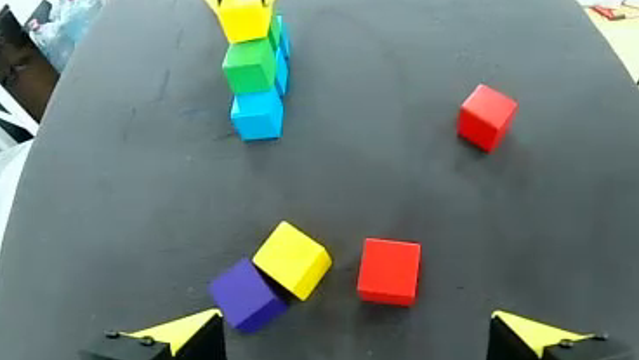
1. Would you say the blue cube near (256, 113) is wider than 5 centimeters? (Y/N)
N
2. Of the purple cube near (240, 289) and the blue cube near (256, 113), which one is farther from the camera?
The blue cube
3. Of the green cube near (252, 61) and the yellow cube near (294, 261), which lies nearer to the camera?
The yellow cube
